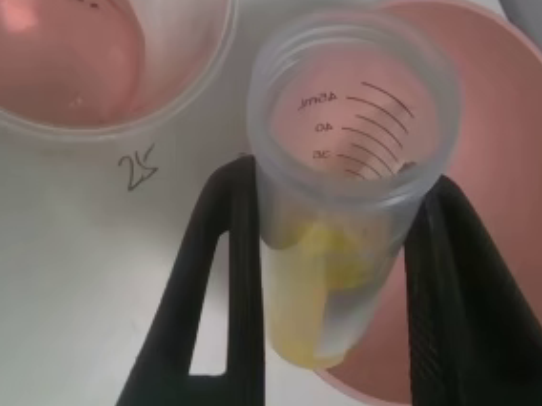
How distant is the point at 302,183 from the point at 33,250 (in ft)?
0.566

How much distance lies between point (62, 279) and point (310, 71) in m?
0.167

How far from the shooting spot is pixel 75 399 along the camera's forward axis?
24.6 cm

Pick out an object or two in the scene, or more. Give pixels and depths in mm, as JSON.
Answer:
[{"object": "pink round bowl", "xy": [512, 166], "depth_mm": 271}]

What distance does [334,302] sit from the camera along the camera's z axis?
131mm

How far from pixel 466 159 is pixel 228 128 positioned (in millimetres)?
109

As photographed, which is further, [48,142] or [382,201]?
[48,142]

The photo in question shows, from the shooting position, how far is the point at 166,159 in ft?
0.848

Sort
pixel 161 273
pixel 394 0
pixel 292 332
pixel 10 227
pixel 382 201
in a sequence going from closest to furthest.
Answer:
1. pixel 382 201
2. pixel 292 332
3. pixel 394 0
4. pixel 10 227
5. pixel 161 273

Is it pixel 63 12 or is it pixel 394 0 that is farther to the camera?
pixel 63 12

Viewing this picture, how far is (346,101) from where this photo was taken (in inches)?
4.68

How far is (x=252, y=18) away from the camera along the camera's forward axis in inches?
10.72

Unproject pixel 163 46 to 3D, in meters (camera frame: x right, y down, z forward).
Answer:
(-0.044, -0.064, 0.257)

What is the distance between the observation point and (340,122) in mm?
123

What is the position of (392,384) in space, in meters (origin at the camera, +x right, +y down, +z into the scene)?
(0.045, 0.067, 0.226)

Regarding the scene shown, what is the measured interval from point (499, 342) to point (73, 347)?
0.648 ft

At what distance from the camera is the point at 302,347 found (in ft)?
0.506

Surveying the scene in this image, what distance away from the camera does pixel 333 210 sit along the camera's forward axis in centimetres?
10.1
